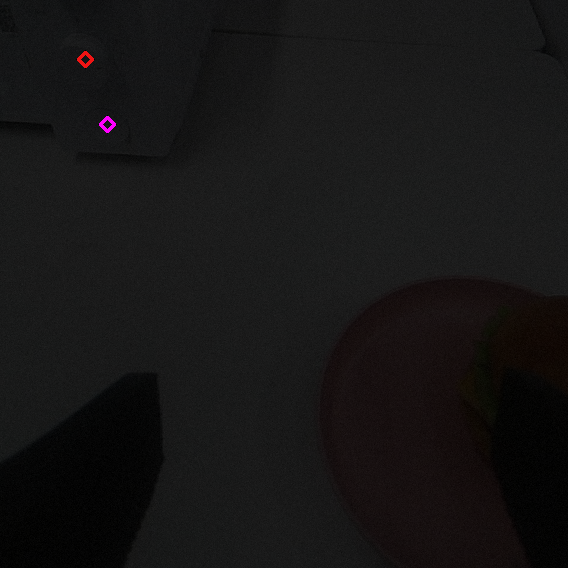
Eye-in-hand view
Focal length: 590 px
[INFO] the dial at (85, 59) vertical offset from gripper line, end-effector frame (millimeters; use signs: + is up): 55
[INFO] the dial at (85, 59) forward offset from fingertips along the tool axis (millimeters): 351
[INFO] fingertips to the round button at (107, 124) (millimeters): 433
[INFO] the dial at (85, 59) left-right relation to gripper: left
